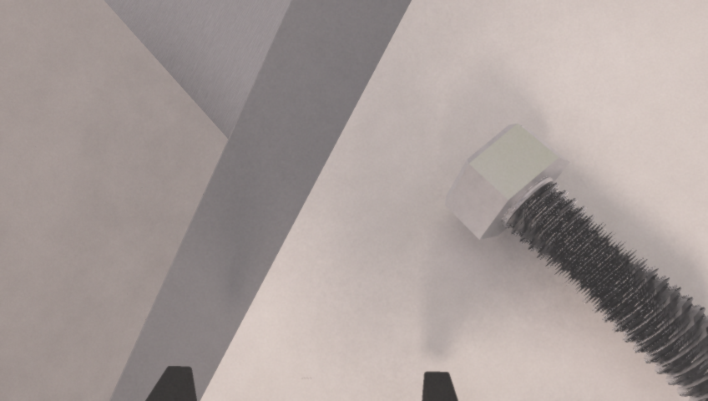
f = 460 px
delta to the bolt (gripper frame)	right: 6.5 centimeters, up: 4.1 centimeters, forward: 1.9 centimeters
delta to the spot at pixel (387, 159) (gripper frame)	right: 2.3 centimeters, up: 4.4 centimeters, forward: 6.5 centimeters
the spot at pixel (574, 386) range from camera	12.8 centimeters
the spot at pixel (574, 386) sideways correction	right: 7.4 centimeters
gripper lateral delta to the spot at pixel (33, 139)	left: 25.5 centimeters
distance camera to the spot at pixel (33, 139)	37.5 centimeters
